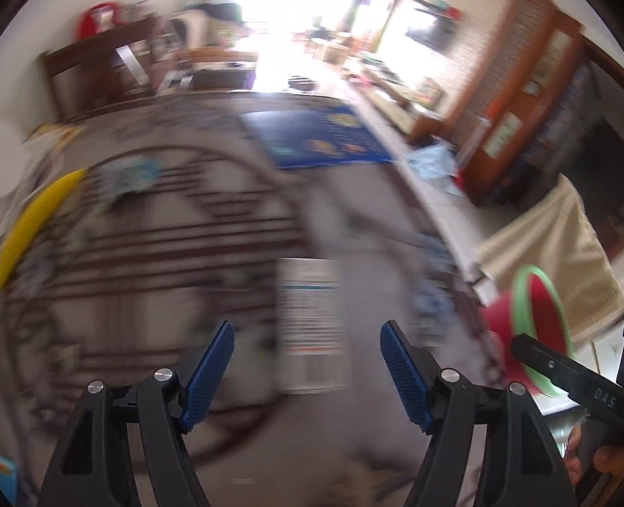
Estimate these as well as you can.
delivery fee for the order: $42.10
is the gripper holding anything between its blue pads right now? no, the gripper is open and not gripping anything.
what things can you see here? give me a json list ["white box with printed text", "dark blue flat booklet or packet", "yellow curved object", "red and green container", "beige cloth", "wooden chair", "patterned table covering", "black gripper fingers with blue pads"]
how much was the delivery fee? $42.10
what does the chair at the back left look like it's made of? it looks like it's made of dark wood.
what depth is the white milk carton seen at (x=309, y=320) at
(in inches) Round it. 7 inches
